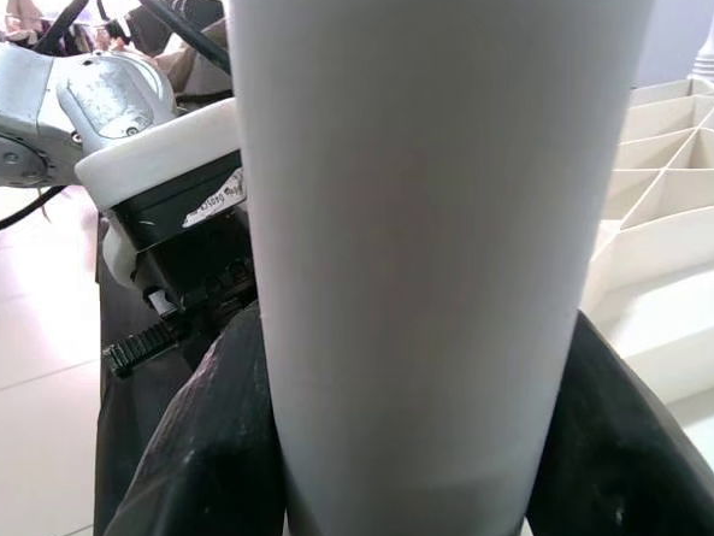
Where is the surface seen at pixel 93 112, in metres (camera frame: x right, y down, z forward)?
(-0.099, -0.059, 0.178)

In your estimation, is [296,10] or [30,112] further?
[30,112]

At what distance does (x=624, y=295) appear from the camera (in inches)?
9.74

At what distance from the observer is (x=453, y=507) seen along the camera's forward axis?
58 millimetres

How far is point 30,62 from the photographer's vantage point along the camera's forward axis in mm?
208

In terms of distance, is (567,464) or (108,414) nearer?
(567,464)

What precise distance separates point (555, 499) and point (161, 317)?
15.6 cm

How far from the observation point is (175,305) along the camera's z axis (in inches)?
6.76

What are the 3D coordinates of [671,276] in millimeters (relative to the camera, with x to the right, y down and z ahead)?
(169, 4, 261)

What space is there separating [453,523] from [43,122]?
0.222 meters

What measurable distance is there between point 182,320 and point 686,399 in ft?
0.626

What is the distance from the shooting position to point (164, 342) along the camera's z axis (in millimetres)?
186

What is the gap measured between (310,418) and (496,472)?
0.023 metres

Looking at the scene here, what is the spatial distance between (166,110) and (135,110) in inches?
0.43

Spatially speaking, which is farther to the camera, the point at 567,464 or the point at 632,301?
the point at 632,301

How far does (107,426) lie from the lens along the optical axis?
19.3cm

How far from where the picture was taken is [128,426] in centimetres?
18.9

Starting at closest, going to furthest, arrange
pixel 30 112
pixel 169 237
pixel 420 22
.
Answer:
1. pixel 420 22
2. pixel 169 237
3. pixel 30 112

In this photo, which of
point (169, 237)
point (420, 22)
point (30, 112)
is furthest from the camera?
point (30, 112)

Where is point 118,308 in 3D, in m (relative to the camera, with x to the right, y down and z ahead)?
(-0.134, 0.023, 0.269)

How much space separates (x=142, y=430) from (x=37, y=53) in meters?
0.171

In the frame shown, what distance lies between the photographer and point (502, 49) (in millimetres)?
45

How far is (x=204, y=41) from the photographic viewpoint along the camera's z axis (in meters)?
0.184
